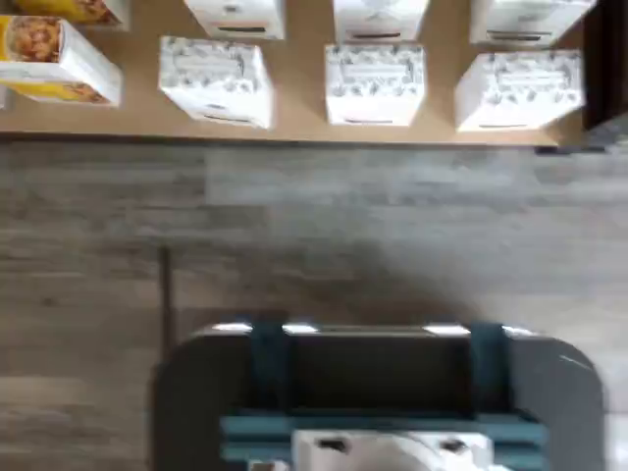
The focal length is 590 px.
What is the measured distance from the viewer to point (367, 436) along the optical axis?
1.941 ft

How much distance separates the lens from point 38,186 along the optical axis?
1.014 m

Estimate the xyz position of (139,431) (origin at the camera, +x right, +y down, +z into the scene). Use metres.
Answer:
(-0.309, 0.313, 1.008)

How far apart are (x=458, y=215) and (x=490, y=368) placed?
394 mm

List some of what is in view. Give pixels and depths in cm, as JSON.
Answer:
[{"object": "dark teal-bracketed mount", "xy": [378, 393], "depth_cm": 65.9}]

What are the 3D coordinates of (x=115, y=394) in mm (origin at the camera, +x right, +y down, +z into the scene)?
(-351, 252, 1009)

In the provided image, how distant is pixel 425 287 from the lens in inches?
39.08

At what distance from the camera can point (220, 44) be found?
2.436 ft

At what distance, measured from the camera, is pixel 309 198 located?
100.0 centimetres

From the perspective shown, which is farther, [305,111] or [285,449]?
[305,111]

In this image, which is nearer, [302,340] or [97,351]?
[302,340]

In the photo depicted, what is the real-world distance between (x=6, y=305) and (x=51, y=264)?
105 mm

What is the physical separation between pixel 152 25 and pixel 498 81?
55.3cm

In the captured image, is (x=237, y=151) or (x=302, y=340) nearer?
(x=302, y=340)

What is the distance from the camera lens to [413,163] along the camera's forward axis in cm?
99.5

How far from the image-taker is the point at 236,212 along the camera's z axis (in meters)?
1.004

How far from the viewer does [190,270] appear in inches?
39.59

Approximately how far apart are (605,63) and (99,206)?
2.722 ft
